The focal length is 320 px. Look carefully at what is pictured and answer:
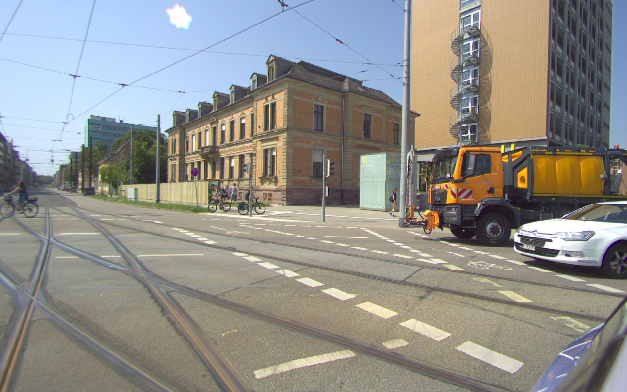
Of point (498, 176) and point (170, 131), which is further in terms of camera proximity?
point (170, 131)

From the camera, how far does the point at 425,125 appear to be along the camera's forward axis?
4860 cm

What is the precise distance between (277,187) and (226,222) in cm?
1459

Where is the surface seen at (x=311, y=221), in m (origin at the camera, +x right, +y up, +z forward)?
(0.10, -1.47, 16.71)

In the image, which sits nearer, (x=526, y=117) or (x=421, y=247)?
(x=421, y=247)

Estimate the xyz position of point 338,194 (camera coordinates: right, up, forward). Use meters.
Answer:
(2.93, -0.25, 32.34)

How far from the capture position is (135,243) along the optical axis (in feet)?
27.9

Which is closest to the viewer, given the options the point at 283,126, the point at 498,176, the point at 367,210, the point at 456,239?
the point at 498,176

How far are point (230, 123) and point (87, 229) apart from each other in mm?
29588

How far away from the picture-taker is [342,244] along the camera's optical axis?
897cm

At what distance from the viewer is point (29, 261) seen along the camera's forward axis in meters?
6.36

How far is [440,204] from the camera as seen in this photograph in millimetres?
11658

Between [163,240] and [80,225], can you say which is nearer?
[163,240]

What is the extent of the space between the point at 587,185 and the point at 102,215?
20445 mm

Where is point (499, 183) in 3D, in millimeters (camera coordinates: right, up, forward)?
(5862, 270, 9998)

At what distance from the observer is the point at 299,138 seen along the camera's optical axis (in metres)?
29.2

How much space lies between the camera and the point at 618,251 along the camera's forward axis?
19.7 ft

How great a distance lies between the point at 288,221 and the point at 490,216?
941 centimetres

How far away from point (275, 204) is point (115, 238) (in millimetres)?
18499

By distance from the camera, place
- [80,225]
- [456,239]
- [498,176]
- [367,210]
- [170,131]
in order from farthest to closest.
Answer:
[170,131] > [367,210] > [80,225] > [456,239] > [498,176]

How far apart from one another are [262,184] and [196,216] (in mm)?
13854

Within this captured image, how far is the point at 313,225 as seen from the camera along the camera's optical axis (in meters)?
14.7

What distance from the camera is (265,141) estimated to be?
31.1 metres
